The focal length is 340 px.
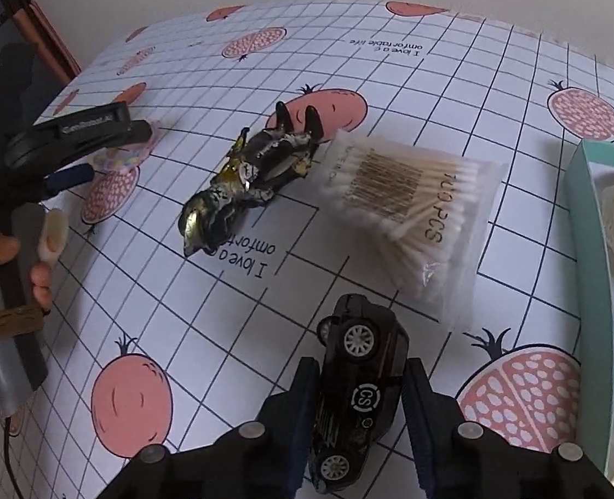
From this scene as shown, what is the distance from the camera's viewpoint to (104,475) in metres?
0.138

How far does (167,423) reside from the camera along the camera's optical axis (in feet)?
0.473

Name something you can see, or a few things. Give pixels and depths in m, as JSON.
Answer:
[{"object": "toy motorcycle", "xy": [246, 183], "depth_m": 0.167}, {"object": "green-edged tray", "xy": [589, 244], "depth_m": 0.112}, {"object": "black toy car", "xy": [359, 394], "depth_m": 0.098}]

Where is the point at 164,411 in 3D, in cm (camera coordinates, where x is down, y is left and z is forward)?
(8.0, 7.6, 14.8)

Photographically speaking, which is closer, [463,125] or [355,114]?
[463,125]

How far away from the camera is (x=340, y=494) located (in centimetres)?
11.0

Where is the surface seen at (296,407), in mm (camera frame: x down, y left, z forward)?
(43, 4, 86)

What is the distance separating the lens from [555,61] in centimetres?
19.8

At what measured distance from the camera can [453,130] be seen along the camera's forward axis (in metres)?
0.182

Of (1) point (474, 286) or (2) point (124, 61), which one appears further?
(2) point (124, 61)

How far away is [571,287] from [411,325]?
0.081m

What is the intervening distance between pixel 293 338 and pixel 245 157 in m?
0.095

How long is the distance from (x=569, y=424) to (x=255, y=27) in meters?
0.453

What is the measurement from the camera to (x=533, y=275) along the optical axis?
129 mm

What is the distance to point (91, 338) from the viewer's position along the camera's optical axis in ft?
0.604

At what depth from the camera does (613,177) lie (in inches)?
4.88

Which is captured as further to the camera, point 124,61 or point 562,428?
point 124,61

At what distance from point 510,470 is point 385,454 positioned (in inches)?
2.87
